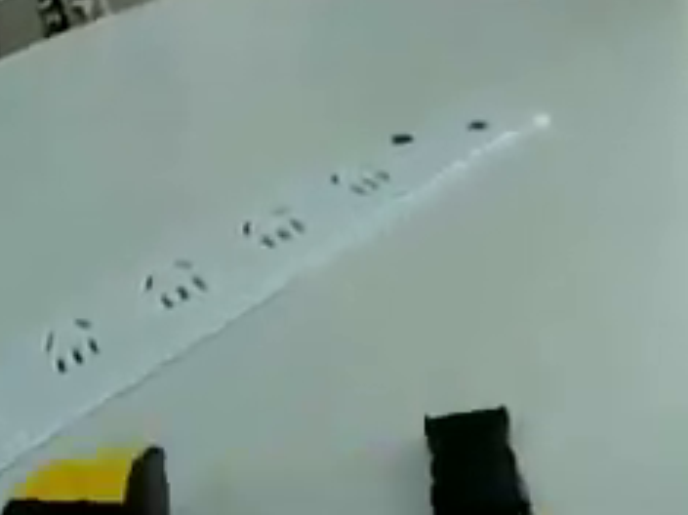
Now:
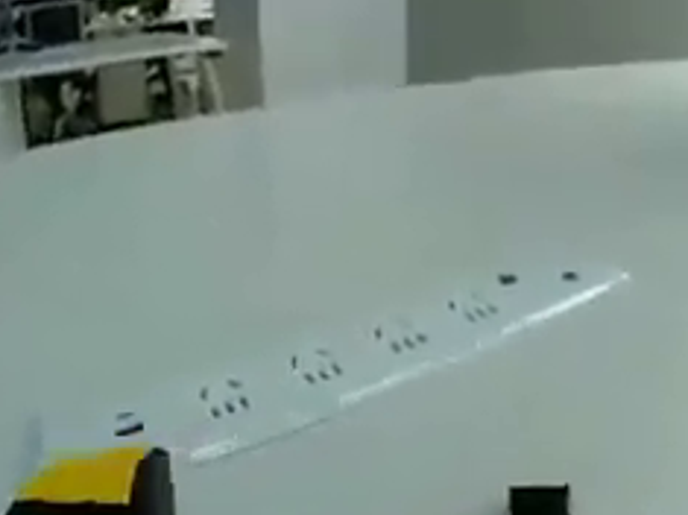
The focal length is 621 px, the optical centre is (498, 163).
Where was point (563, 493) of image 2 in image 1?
[499, 419]
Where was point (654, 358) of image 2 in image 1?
[588, 214]
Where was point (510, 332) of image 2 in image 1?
[408, 201]
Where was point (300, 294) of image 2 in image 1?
[162, 192]
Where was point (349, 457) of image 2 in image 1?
[216, 392]
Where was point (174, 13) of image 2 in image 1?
out of view
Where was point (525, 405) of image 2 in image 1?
[432, 291]
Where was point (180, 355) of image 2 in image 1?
[29, 291]
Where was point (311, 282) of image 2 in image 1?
[175, 176]
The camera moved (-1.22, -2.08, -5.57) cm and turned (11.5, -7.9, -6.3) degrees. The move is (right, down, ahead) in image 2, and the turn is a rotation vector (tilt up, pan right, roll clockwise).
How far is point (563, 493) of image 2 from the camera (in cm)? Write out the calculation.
Match in image 1: (499, 419)
Lens distortion: too large to triangulate
Depth ≈ 18.1 cm
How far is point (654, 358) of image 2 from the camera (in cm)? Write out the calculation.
Match in image 1: (588, 214)
Lens distortion: too large to triangulate
Depth ≈ 26.7 cm
